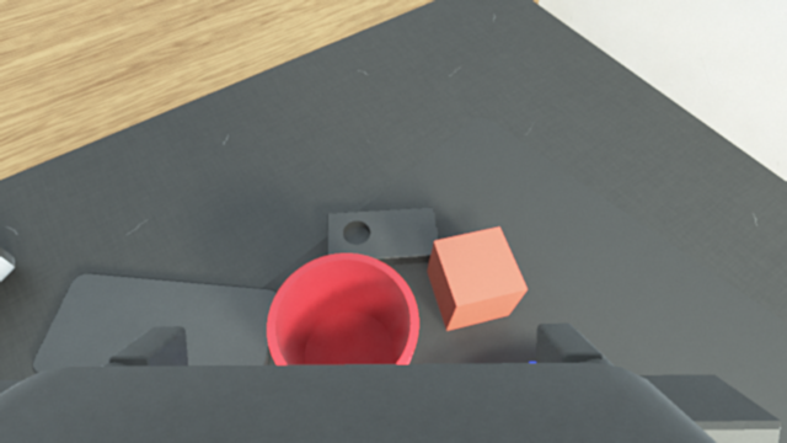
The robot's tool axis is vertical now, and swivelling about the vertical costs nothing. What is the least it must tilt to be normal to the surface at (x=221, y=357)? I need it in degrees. 0 degrees
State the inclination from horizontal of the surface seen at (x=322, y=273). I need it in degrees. 88 degrees
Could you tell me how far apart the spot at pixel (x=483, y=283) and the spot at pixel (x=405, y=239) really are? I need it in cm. 7.6 centimetres
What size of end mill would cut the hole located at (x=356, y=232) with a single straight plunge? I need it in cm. 2.1 centimetres
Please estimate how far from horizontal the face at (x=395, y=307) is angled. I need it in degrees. 85 degrees
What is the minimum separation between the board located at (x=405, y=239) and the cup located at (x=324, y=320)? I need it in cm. 2.8 centimetres
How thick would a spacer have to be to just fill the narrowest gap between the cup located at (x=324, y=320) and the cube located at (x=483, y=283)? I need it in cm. 2.8 centimetres
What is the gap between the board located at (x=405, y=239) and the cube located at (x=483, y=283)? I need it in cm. 0.5 centimetres
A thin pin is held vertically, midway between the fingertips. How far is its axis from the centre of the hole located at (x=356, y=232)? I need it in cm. 13.3 centimetres
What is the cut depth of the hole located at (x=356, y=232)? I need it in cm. 0.9 centimetres
